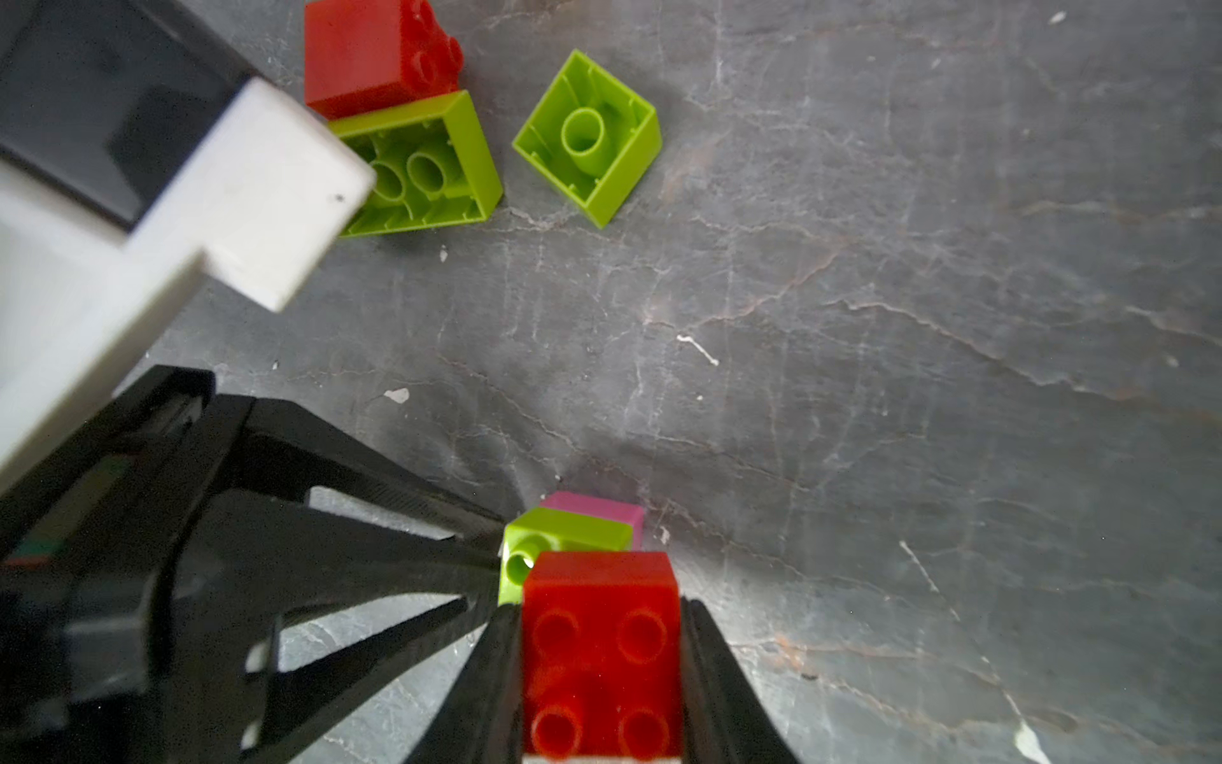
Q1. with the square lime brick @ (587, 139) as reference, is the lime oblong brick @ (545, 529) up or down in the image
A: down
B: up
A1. A

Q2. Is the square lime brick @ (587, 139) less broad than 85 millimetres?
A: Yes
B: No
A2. A

